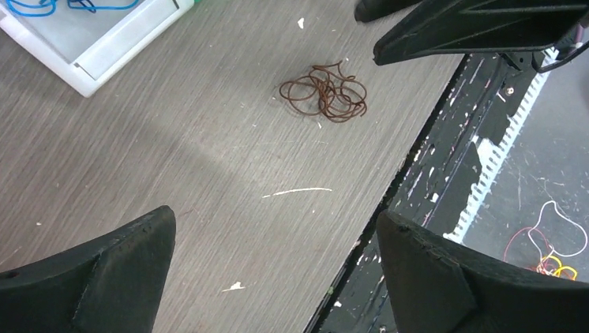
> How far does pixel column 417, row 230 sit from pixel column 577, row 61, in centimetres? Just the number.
57.0
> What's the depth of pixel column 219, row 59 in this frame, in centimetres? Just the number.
32.7
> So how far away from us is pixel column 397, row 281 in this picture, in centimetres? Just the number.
12.2
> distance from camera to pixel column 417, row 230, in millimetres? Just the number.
114
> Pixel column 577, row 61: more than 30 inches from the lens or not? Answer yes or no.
no
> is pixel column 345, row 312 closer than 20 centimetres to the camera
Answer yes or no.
no
